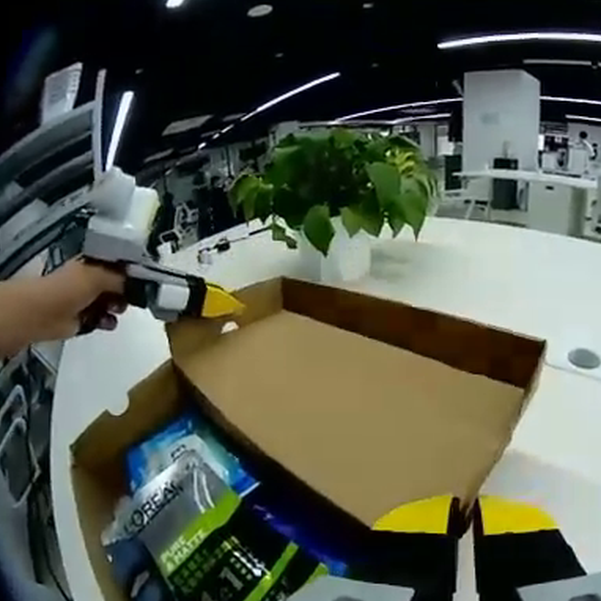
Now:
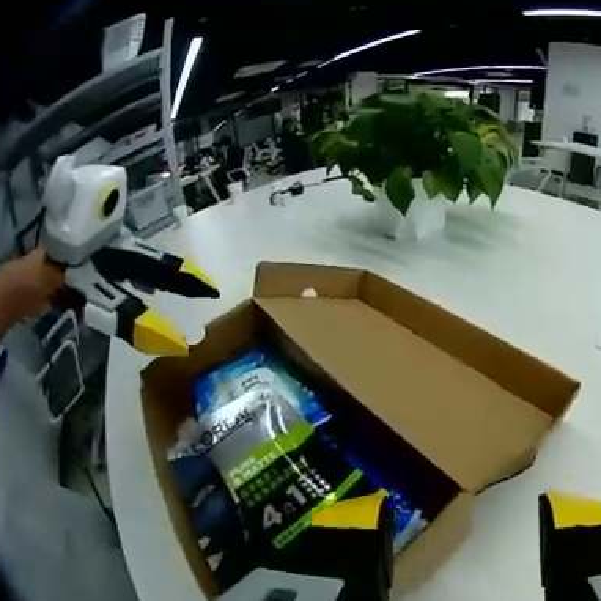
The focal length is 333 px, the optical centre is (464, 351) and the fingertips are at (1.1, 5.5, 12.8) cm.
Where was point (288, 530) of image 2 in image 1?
out of view
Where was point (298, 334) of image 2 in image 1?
[215, 392]
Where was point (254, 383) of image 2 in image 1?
[181, 452]
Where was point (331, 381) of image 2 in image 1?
[250, 444]
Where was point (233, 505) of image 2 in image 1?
[169, 594]
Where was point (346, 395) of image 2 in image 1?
[267, 459]
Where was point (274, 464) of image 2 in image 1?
[204, 544]
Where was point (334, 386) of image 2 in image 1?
[254, 449]
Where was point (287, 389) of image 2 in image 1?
[213, 456]
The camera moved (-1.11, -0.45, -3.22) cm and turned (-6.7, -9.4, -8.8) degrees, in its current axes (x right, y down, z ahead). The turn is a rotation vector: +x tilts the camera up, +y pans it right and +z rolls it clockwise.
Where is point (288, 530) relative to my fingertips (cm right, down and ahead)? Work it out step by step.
Same point in image 1: out of view, so can't triangulate
Depth by eye ≈ 15.0 cm
Right of the camera ≈ -10.0 cm
Down from the camera ≈ 10.2 cm
Offset = (right, down, depth) − fingertips = (-10.0, 10.2, 15.0) − (1.1, 5.5, 12.8) = (-11.1, 4.7, 2.2) cm
Between the fingers? no
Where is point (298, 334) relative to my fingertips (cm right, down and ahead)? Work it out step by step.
Same point in image 1: (215, 392)
Lens distortion: too large to triangulate
Depth by eye ≈ 25.5 cm
Right of the camera ≈ -14.0 cm
Down from the camera ≈ -1.4 cm
Offset = (right, down, depth) − fingertips = (-14.0, -1.4, 25.5) − (1.1, 5.5, 12.8) = (-15.1, -6.9, 12.7) cm
Between the fingers? no
